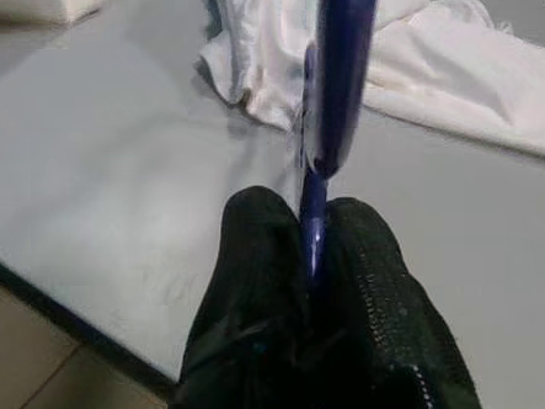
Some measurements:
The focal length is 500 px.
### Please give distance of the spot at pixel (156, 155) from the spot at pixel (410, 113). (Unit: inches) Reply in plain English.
The vector from the spot at pixel (156, 155) to the spot at pixel (410, 113) has a length of 6.7 inches.

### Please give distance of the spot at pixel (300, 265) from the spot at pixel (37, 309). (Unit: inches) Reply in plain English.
The vector from the spot at pixel (300, 265) to the spot at pixel (37, 309) has a length of 5.8 inches.

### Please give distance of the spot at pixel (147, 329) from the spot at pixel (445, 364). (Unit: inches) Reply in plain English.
The vector from the spot at pixel (147, 329) to the spot at pixel (445, 364) has a length of 5.3 inches.

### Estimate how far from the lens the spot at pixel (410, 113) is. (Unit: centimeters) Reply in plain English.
From where the picture was taken, the spot at pixel (410, 113) is about 31.7 centimeters away.

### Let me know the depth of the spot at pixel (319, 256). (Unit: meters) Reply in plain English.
Looking through the camera, the spot at pixel (319, 256) is about 0.078 meters away.

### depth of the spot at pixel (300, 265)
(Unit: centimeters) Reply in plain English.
The depth of the spot at pixel (300, 265) is 7.5 centimeters.

